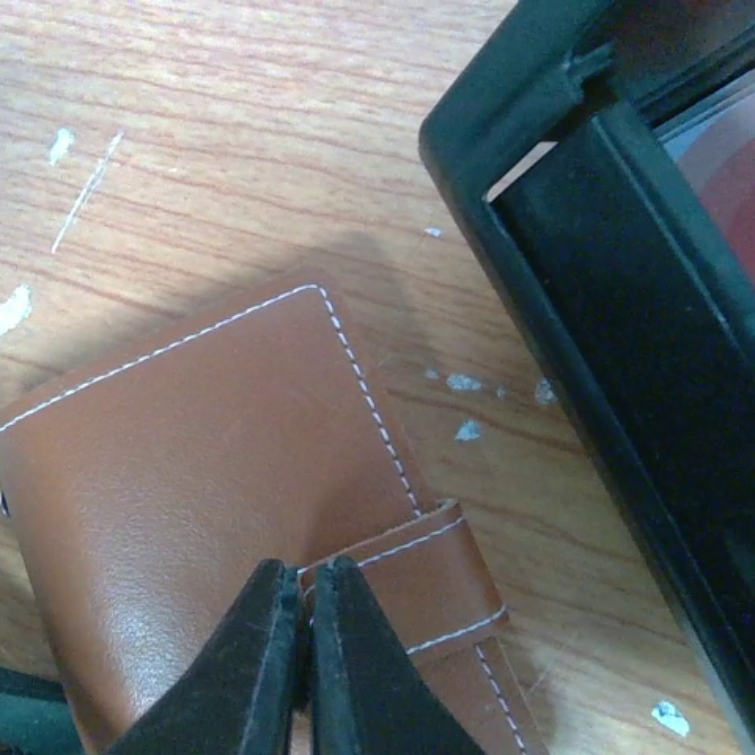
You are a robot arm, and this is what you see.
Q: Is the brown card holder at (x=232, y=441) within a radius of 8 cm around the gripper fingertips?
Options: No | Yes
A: Yes
